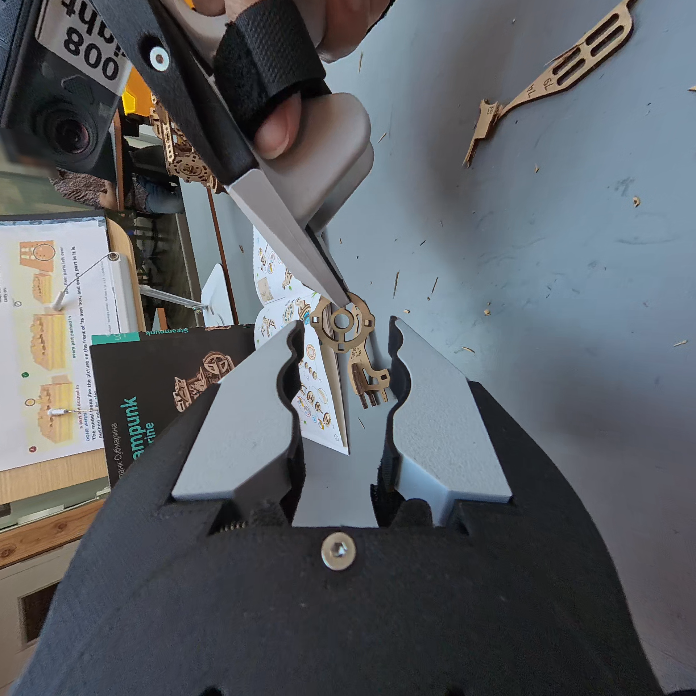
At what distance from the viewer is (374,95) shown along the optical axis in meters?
0.193

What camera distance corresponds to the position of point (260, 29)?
0.288 ft

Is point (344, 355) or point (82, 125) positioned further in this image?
point (344, 355)

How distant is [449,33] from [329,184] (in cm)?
12.0

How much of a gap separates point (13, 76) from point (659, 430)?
286 mm

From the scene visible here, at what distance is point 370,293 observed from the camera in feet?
0.717

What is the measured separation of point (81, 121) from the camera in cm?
14.3

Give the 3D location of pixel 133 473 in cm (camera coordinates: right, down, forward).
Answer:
(-4.9, 2.9, 6.7)

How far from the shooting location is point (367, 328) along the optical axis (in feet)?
0.449

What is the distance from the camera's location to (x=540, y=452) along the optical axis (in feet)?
0.232

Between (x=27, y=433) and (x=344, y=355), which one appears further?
(x=27, y=433)

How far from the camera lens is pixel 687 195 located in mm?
97

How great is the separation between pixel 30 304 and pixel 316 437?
0.383 metres

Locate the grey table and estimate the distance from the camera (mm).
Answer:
(527, 264), 136 mm

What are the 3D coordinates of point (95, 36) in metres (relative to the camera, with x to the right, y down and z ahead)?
(-0.110, -0.135, 0.127)

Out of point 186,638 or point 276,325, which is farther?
point 276,325

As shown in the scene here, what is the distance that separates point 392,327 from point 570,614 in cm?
9.5

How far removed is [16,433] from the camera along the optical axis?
33.0cm
